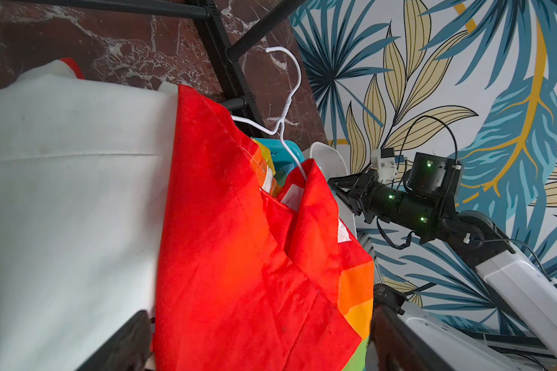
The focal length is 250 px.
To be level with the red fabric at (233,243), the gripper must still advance 0.077 m.
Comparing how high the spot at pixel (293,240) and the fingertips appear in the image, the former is higher.
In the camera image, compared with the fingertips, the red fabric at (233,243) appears higher.
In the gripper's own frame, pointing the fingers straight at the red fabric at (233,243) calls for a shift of 0.020 m left and 0.032 m down.
